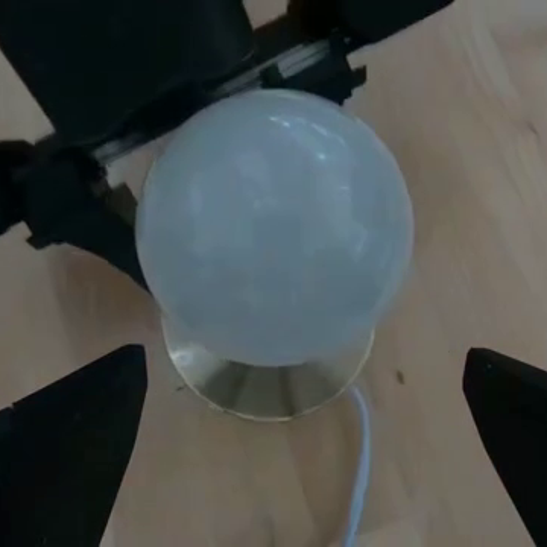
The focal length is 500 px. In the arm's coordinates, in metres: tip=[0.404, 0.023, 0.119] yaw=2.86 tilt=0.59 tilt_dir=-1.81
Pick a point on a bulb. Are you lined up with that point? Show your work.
Bulb: pixel (275, 219)
Where the gripper would land: (306, 360)
Gap right in the image ≈ -0.007 m
Gap up in the image ≈ 0.026 m
Image right, in the arm's axes = (cos(yaw), sin(yaw)) = (cos(2.86), sin(2.86)) = (-0.961, 0.278)
Image up, in the arm's axes = (-sin(yaw), cos(yaw)) = (-0.278, -0.961)
Move = gap right * image right + gap up * image up = -0.007 * (-0.961, 0.278) + 0.026 * (-0.278, -0.961) = (-0.001, -0.027) m
Goal = tip + move = (0.404, 0.023) + (-0.001, -0.027) = (0.403, -0.004) m
Distance to move = sqrt((-0.001)^2 + (-0.027)^2) = 0.027 m
Lined up (within 0.02 m)? 0.027 >= 0.02, so no
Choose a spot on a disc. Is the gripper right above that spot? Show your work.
Disc: pixel (265, 394)
Where the gripper would land: (306, 360)
Gap right in the image ≈ -0.011 m
Gap up in the image ≈ -0.007 m
Image right, in the arm's axes = (cos(yaw), sin(yaw)) = (cos(2.86), sin(2.86)) = (-0.961, 0.278)
Image up, in the arm's axes = (-sin(yaw), cos(yaw)) = (-0.278, -0.961)
Move = gap right * image right + gap up * image up = -0.011 * (-0.961, 0.278) + (-0.007) * (-0.278, -0.961) = (0.013, 0.004) m
Goal = tip + move = (0.404, 0.023) + (0.013, 0.004) = (0.417, 0.027) m
Distance to move = sqrt(0.013^2 + 0.004^2) = 0.014 m
Lined up (within 0.02 m)? 0.014 < 0.02, so yes
